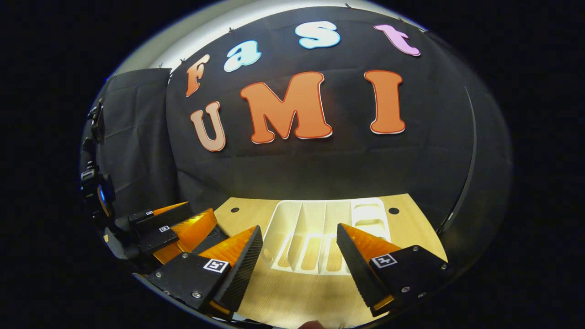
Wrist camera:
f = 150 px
Say which is nearer to the lens: the point at column 379, row 102 or the point at column 271, row 104.
=> the point at column 379, row 102
Tell me the distance between the point at column 261, row 175 and the point at column 379, row 102. Roughly is fine. Write numbers in words.
=> sixty-eight centimetres
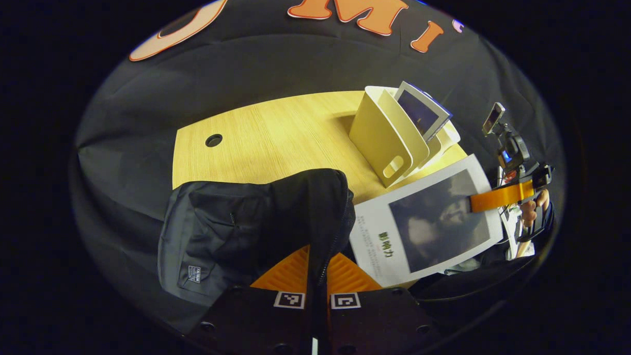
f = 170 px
Say which is nearer to the lens: the schoolbag at column 234, row 226 or the point at column 323, row 82.
=> the schoolbag at column 234, row 226
Tell me the distance between the schoolbag at column 234, row 226 and the point at column 291, row 63. Roughly is fine. Write numbers in words.
=> fifty-one centimetres
